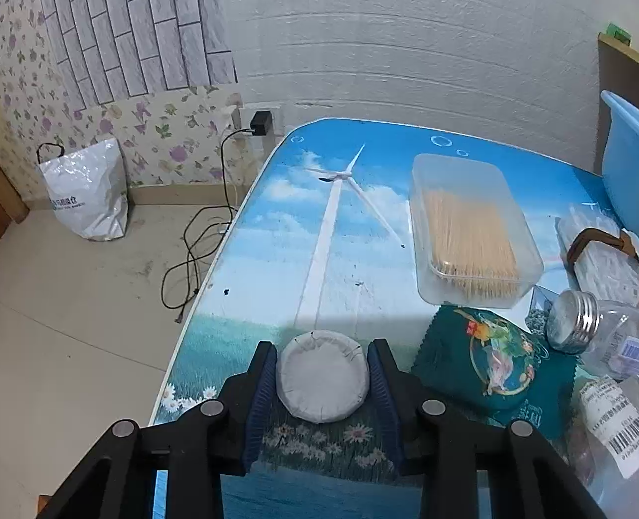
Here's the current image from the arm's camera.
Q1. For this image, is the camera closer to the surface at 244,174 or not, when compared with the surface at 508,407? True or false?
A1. false

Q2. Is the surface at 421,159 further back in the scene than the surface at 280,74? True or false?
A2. false

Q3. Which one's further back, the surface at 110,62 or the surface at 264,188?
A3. surface at 110,62

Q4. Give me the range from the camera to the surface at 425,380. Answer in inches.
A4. 4.5

